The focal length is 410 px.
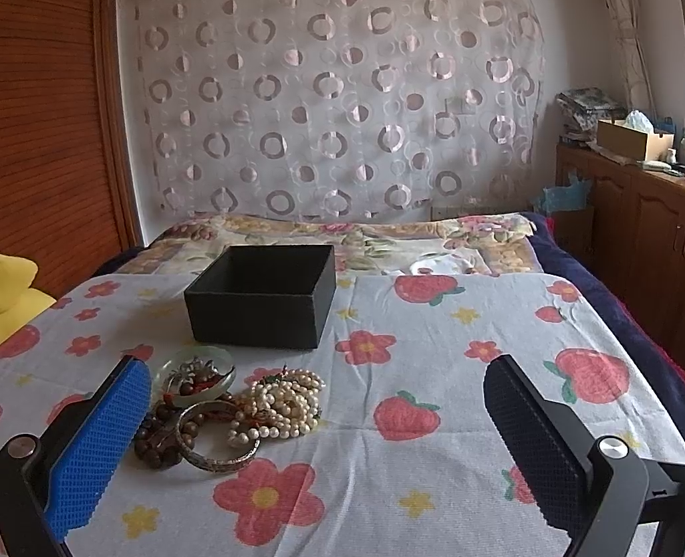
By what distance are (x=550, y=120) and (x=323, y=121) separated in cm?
127.9

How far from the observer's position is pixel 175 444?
25.7 centimetres

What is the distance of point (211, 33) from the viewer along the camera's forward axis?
1.876m

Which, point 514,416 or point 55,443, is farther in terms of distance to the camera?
point 514,416

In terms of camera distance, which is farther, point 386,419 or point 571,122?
point 571,122

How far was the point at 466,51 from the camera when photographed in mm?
1850

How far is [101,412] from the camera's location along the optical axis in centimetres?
8.0

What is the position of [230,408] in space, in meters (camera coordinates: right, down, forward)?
(-0.081, 0.098, 0.287)

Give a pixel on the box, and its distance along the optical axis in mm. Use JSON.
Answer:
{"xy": [263, 297], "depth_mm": 360}

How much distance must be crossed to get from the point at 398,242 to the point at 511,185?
3.695ft

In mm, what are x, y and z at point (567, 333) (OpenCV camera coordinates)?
(224, 59, 365)

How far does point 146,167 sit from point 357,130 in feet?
4.174

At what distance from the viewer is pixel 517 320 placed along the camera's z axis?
0.398m

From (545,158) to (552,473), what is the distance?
237.9 cm

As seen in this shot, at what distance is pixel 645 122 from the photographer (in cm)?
130.2

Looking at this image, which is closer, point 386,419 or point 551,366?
point 386,419

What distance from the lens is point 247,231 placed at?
147.2 cm

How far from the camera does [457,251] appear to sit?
1284 millimetres
